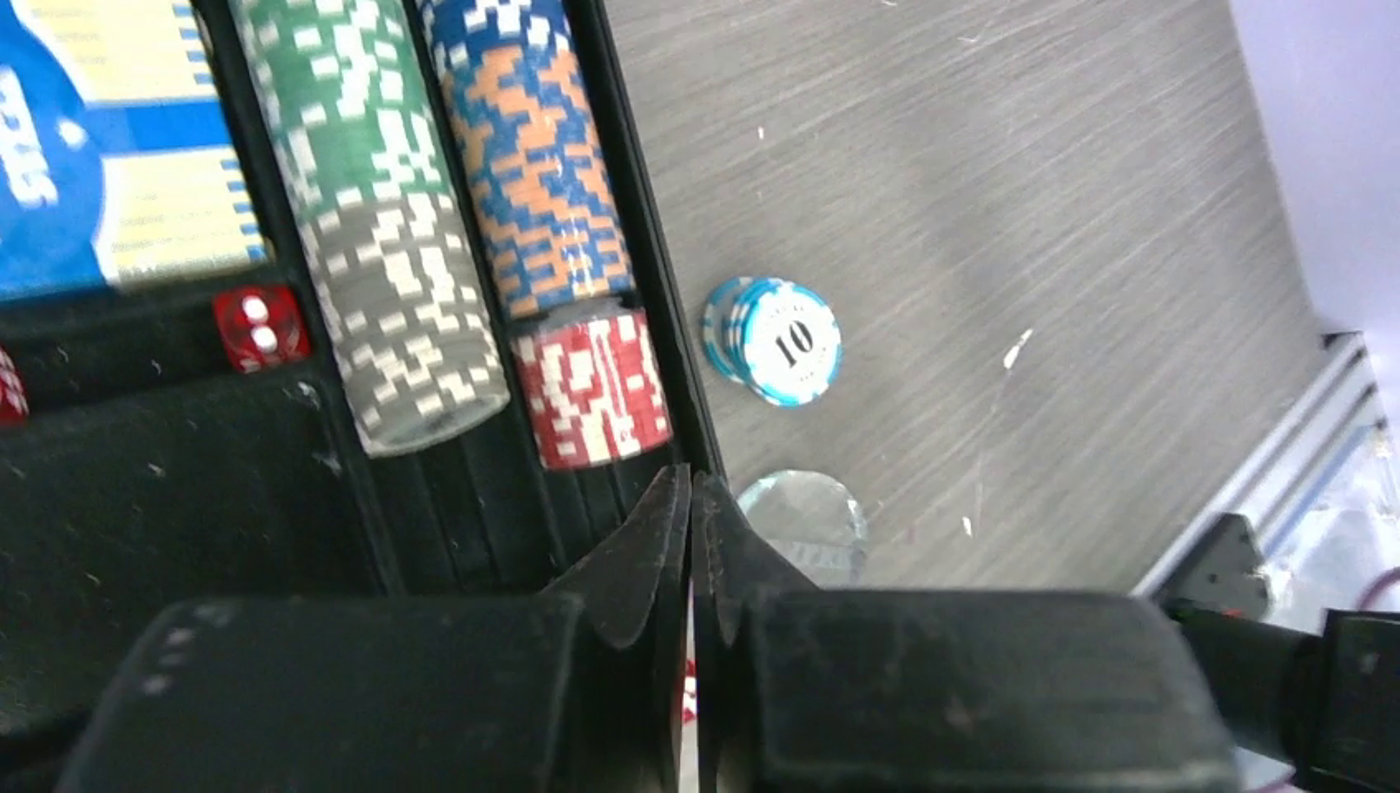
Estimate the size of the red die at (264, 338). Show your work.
Real span: about 2.0 cm
Endpoints: (251, 288), (272, 366)
Span in the image = sqrt((272 - 251)^2 + (366 - 288)^2) = 81 px
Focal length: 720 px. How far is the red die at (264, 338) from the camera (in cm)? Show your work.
Distance from the camera = focal length * real span / span in the image = 720 * 2.0 / 81 = 17.8 cm
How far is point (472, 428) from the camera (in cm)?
21.2
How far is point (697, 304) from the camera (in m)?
0.26
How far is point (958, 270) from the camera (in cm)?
32.5
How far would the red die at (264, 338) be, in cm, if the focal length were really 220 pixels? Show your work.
Distance from the camera = focal length * real span / span in the image = 220 * 2.0 / 81 = 5.4 cm
